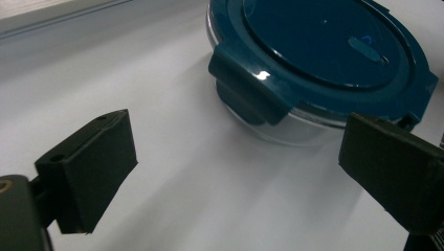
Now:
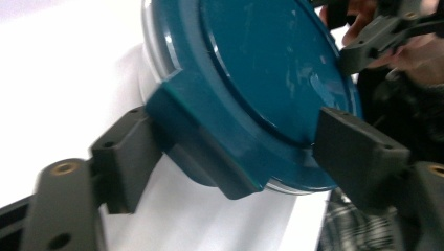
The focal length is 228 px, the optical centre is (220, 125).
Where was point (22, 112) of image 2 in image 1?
[147, 100]
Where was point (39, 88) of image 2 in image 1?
[155, 86]
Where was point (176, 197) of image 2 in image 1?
[245, 160]
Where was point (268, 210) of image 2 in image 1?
[336, 184]
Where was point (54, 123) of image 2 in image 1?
[164, 106]
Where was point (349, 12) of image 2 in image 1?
out of view
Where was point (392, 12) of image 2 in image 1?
out of view
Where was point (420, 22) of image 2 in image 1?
out of view
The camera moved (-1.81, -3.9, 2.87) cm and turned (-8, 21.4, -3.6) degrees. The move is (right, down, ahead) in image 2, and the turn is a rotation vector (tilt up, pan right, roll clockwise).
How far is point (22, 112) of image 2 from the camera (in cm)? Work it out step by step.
Match in image 1: (147, 100)
Lens distortion: small
Corrected for the turn = (147, 100) rotated by (8, -21.4, 3.6) degrees = (33, 48)
Shift in y = 48 - 112 = -64 px
Pixels from centre = 48 - 125 = -77 px
Depth = (focal length * move down - pixels from centre * move ahead) / shift = (228 * (-3.9) - (-77) * 2.87) / (-64) = (-889.2 - (-220.99)) / (-64) = -668.21 / (-64) = 10.4 cm
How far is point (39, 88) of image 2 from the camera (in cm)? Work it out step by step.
Match in image 1: (155, 86)
Lens distortion: small
Corrected for the turn = (155, 86) rotated by (8, -21.4, 3.6) degrees = (45, 31)
Shift in y = 31 - 88 = -57 px
Pixels from centre = 31 - 125 = -94 px
Depth = (focal length * move down - pixels from centre * move ahead) / shift = (228 * (-3.9) - (-94) * 2.87) / (-57) = (-889.2 - (-269.78)) / (-57) = -619.42 / (-57) = 10.9 cm
